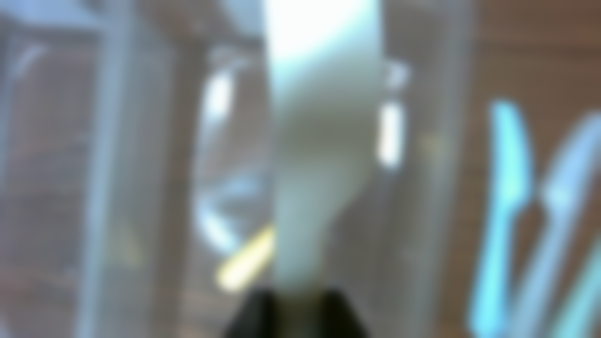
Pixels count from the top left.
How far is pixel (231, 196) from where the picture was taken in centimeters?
29.3cm
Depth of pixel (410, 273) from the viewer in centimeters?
27.4cm
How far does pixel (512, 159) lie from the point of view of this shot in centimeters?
26.2cm
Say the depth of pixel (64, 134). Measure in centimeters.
31.5cm
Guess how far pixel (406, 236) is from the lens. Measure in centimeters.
27.4cm
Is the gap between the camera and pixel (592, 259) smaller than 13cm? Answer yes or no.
no
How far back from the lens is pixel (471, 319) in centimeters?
26.6cm
